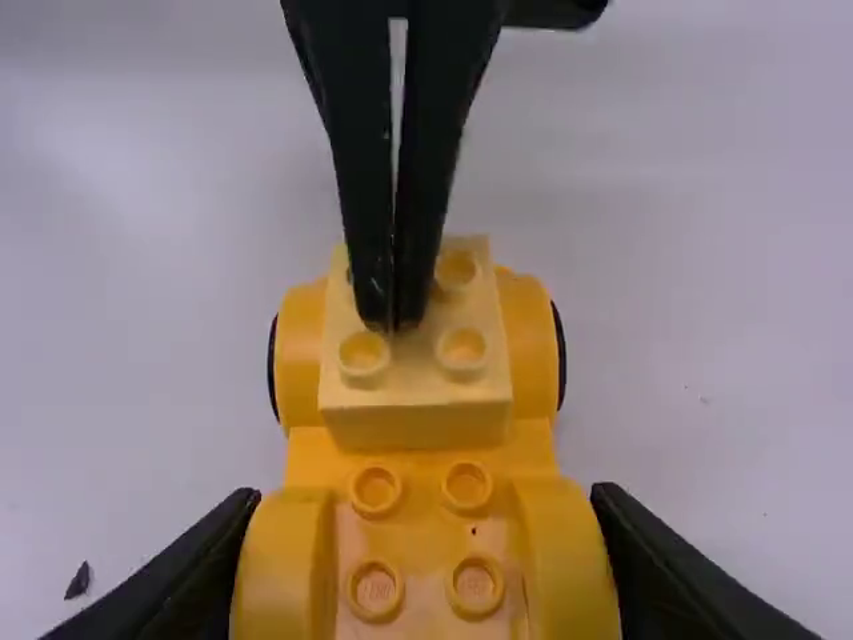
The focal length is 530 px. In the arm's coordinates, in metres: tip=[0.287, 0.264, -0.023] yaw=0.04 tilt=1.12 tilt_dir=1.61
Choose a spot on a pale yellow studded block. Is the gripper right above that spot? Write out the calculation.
Pale yellow studded block: pixel (416, 407)
Where the gripper would land: (431, 517)
Error right in the image ≈ -0.003 m
Error up in the image ≈ 0.012 m
Image right, in the arm's axes = (cos(yaw), sin(yaw)) = (cos(0.04), sin(0.04)) = (0.999, 0.040)
Image up, in the arm's axes = (-sin(yaw), cos(yaw)) = (-0.040, 0.999)
Move = error right * image right + error up * image up = -0.003 * (0.999, 0.040) + 0.012 * (-0.040, 0.999) = (-0.003, 0.012) m
Goal = tip + move = (0.287, 0.264) + (-0.003, 0.012) = (0.284, 0.276) m
Length of the move = sqrt((-0.003)^2 + 0.012^2) = 0.012 m
Lined up (within 0.02 m)? 0.012 < 0.02, so yes
